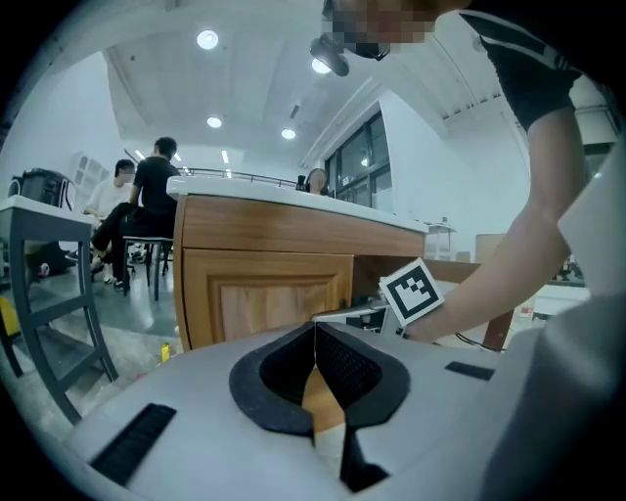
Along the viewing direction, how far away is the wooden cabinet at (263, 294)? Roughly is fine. 8 inches
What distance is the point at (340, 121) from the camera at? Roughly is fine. 154 inches
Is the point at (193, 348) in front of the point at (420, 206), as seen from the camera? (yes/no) yes
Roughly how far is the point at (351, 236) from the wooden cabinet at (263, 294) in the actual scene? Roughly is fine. 7 inches
